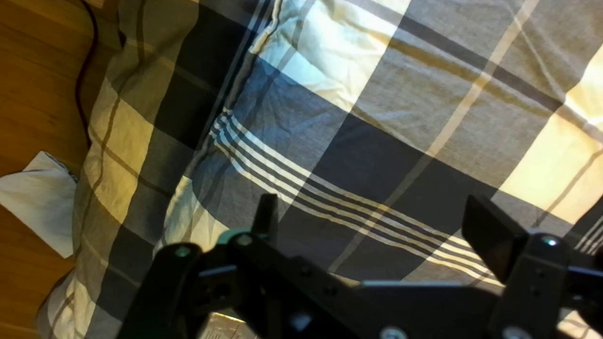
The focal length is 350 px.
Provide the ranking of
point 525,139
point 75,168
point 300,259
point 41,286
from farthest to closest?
point 41,286 → point 75,168 → point 525,139 → point 300,259

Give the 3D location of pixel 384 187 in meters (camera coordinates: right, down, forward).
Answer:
(0.070, 0.014, 0.301)

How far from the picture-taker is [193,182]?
0.360 meters

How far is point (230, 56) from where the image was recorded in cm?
38.2

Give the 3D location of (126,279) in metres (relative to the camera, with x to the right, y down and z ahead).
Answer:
(-0.260, 0.159, 0.506)

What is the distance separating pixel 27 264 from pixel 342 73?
1.421 metres

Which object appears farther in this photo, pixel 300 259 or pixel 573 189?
pixel 573 189

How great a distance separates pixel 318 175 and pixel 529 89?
0.178m

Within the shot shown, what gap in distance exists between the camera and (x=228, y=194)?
32.8cm

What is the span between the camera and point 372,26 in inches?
10.22

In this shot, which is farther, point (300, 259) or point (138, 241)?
point (138, 241)

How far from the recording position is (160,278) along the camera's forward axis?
0.311 feet

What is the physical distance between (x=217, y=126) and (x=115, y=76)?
22.3 centimetres

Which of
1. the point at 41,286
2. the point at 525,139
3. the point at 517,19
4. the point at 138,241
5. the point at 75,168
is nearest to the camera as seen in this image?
the point at 517,19

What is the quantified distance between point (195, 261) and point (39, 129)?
118.0 cm

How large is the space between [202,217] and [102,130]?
0.819 ft

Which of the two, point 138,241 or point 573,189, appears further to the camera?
point 138,241

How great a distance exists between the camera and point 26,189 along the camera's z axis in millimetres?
1059

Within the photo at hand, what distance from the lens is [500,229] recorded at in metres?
0.130

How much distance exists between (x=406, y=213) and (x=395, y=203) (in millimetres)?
16

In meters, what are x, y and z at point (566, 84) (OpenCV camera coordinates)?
(0.205, -0.068, 0.270)

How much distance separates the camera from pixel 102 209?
503mm

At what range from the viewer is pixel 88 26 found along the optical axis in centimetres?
91.0
